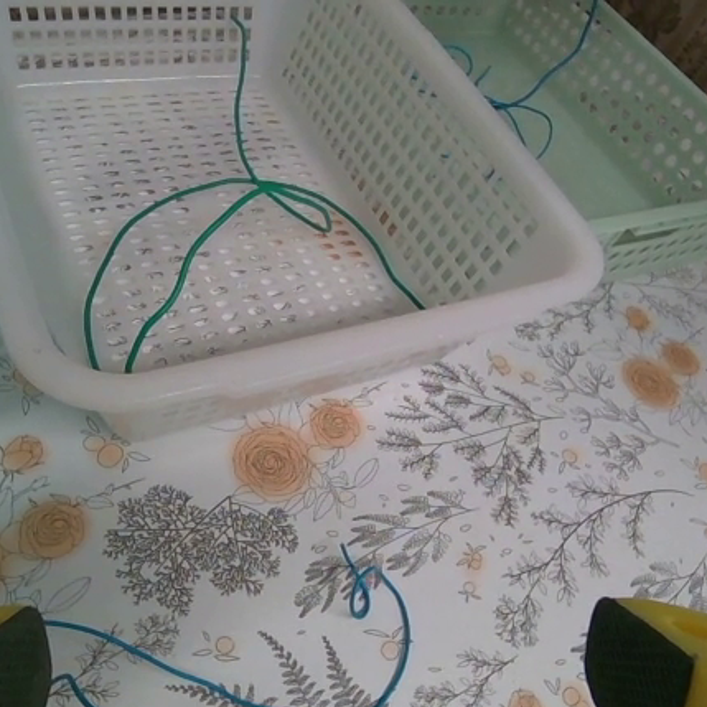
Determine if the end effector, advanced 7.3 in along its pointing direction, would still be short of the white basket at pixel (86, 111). yes
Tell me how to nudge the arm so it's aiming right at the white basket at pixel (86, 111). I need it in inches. left by 5.9 in and up by 2.3 in
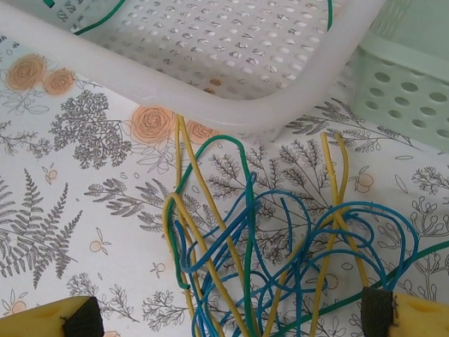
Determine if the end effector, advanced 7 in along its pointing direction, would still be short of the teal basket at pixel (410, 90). no
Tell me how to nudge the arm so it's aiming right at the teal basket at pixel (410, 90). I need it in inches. right by 3.8 in and up by 1.6 in
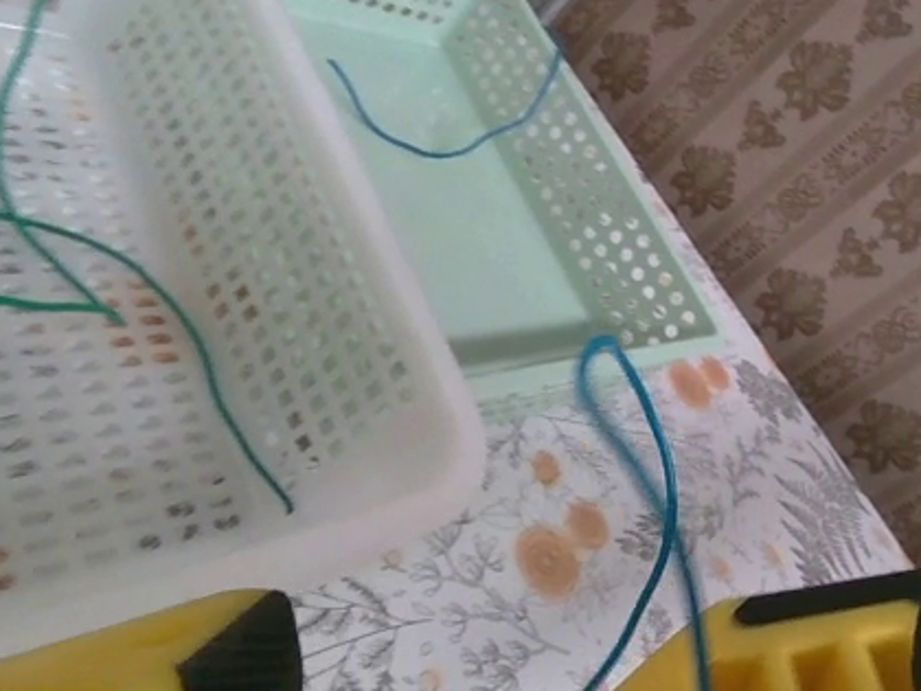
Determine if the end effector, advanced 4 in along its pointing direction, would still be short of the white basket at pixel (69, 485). yes
